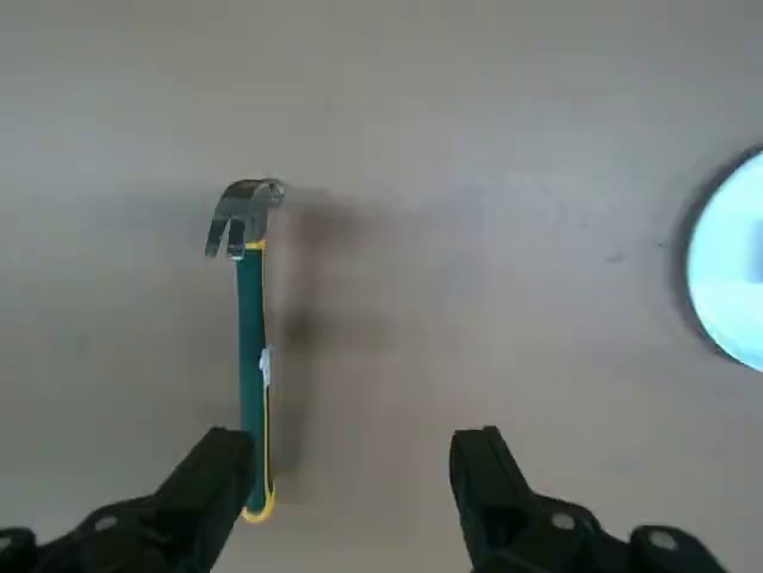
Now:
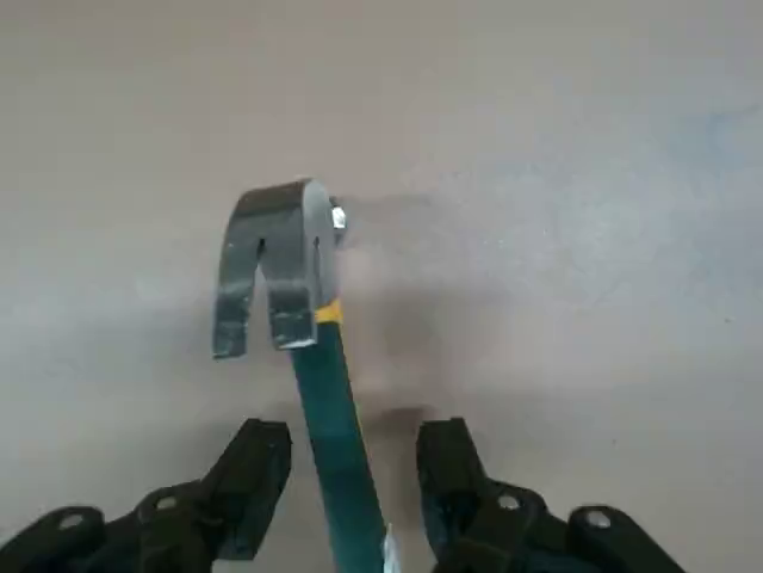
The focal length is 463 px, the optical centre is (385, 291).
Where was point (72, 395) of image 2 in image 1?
[120, 250]
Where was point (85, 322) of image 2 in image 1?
[133, 213]
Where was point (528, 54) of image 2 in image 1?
[395, 130]
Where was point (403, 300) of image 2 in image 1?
[303, 242]
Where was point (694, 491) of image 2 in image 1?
[421, 366]
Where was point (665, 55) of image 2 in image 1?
[463, 150]
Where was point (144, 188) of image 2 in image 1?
[178, 148]
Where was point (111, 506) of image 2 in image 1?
[133, 312]
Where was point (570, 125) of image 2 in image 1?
[407, 174]
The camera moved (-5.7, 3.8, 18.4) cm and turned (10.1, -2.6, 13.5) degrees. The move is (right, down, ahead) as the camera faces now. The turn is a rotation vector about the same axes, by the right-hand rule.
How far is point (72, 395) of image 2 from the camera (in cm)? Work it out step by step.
Match in image 1: (120, 250)
Lens distortion: small
With the camera's turn undone = (120, 250) rotated by (-10.1, 2.6, -13.5) degrees = (152, 391)
Parallax in x = 152 - 72 = 80 px
Pixels from centre = 152 - 385 = -233 px
Depth = (focal length · move right - pixels from centre · move ahead) / parallax = (463 · (-5.7) - (-233) · 18.4) / 80 = (-2639.1 - (-4287.2)) / 80 = 1648.1 / 80 = 20.6 cm
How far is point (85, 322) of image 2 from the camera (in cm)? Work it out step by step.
Match in image 1: (133, 213)
Lens distortion: small
With the camera's turn undone = (133, 213) rotated by (-10.1, 2.6, -13.5) degrees = (159, 352)
Parallax in x = 159 - 85 = 74 px
Pixels from centre = 159 - 385 = -226 px
Depth = (focal length · move right - pixels from centre · move ahead) / parallax = (463 · (-5.7) - (-226) · 18.4) / 74 = (-2639.1 - (-4158.4)) / 74 = 1519.3 / 74 = 20.5 cm
